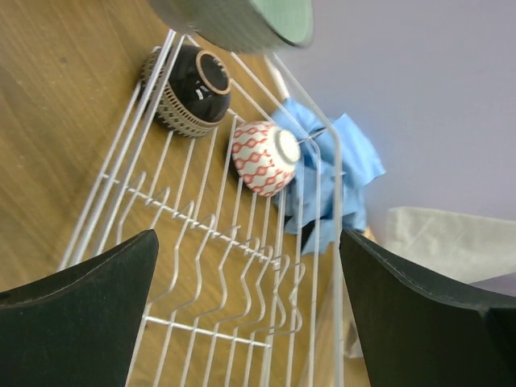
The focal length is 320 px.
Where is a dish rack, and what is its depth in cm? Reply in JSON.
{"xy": [228, 320], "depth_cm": 38.7}
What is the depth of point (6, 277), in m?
0.23
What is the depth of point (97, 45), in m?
0.34
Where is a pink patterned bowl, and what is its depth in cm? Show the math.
Location: (266, 152)
Edges: (252, 189), (274, 124)
Apparent size = sqrt((274 - 252)^2 + (189 - 124)^2) = 69 px
Real size: about 9.7 cm
Distance from the camera = focal length * real size / apparent size = 320 * 9.7 / 69 = 45.0 cm
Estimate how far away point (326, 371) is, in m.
0.47
